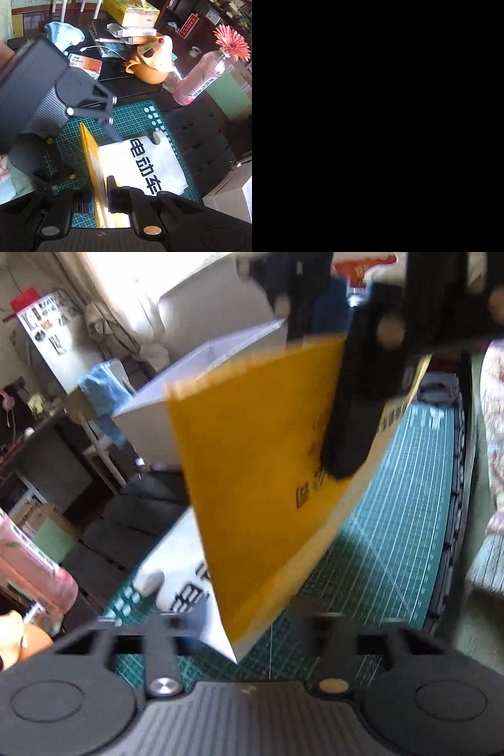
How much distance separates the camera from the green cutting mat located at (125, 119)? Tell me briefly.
It's 378 millimetres away.
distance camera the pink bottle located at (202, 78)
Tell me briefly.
Around 390 millimetres.
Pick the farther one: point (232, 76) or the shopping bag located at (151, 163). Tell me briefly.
Point (232, 76) is farther.
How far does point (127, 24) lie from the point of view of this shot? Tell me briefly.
It's roughly 377 millimetres from the lens.
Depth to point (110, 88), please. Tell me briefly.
Estimated at 406 millimetres.
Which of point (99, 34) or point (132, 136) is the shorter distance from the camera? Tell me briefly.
Point (132, 136) is nearer the lens.
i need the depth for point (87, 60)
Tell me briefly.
Point (87, 60) sits about 383 millimetres away.
